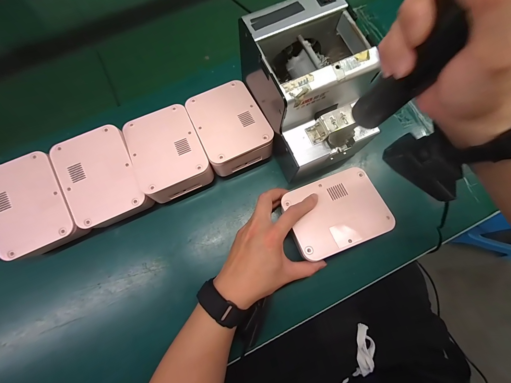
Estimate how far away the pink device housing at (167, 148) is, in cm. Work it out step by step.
Edges: (148, 113), (182, 194)
Real span ≈ 13.1 cm
Span in the image = √((182 - 148)² + (194 - 113)²) = 88 px
Focal length ≈ 240 px
Distance = focal length · real span / span in the image = 240 · 13.1 / 88 = 35.7 cm
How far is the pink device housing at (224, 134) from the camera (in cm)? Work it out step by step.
Edges: (215, 87), (250, 165)
Real span ≈ 13.0 cm
Span in the image = √((250 - 215)² + (165 - 87)²) = 85 px
Distance = focal length · real span / span in the image = 240 · 13.0 / 85 = 36.7 cm
